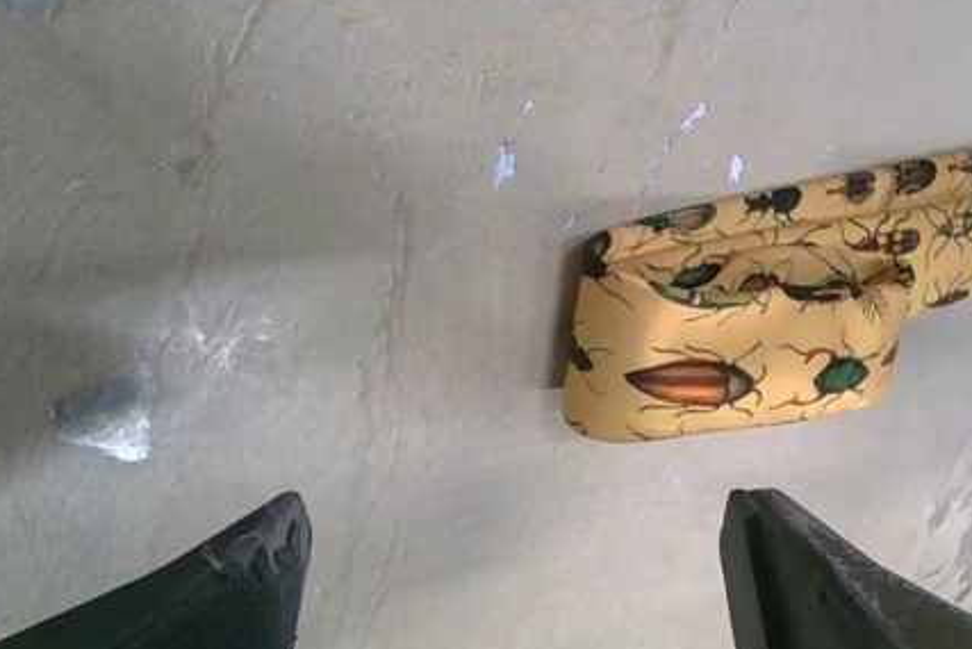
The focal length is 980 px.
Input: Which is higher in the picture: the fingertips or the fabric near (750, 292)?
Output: In the picture, the fabric near (750, 292) appears higher than the fingertips.
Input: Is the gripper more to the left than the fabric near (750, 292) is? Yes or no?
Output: yes
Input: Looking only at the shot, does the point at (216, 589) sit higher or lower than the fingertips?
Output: The point at (216, 589) is lower in the shot.
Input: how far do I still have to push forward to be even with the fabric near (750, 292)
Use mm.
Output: Still 71 mm.
